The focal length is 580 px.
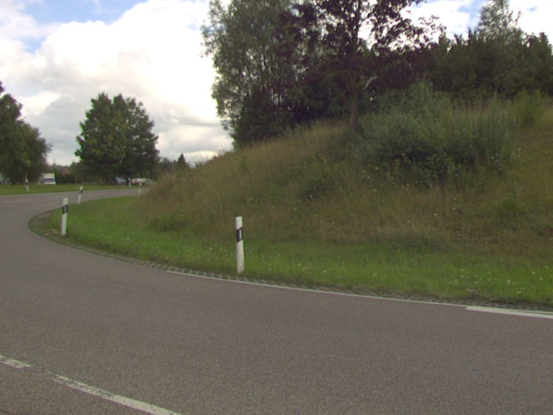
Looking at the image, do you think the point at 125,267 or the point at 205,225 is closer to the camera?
the point at 125,267

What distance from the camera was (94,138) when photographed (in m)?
68.0

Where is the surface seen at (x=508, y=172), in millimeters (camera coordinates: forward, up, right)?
(14728, 877, 6013)

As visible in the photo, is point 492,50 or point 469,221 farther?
point 492,50

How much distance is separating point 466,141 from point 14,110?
48.1 m

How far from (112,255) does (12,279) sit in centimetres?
403

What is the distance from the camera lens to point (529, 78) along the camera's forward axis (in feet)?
86.8

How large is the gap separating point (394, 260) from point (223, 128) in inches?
753

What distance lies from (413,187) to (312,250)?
11.6 feet

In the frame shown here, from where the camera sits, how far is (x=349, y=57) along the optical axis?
20.8 meters

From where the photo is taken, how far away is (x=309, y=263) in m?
12.9

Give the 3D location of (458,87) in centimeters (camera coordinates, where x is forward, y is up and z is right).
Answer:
(2619, 537, 841)

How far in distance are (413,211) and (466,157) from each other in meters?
2.38

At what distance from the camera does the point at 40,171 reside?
76194 millimetres

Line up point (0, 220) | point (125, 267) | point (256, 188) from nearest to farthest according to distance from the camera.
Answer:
point (125, 267)
point (256, 188)
point (0, 220)

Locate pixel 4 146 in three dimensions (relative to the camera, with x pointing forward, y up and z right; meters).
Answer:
(52.03, 5.33, -23.95)

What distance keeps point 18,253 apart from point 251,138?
17.1m

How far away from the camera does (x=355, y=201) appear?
51.0ft

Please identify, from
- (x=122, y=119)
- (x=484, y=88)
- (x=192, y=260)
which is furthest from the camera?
(x=122, y=119)

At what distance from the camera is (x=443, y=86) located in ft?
88.2

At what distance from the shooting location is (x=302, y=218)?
15738 mm

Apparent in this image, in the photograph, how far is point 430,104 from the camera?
19.1 meters

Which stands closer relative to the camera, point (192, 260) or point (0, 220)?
point (192, 260)
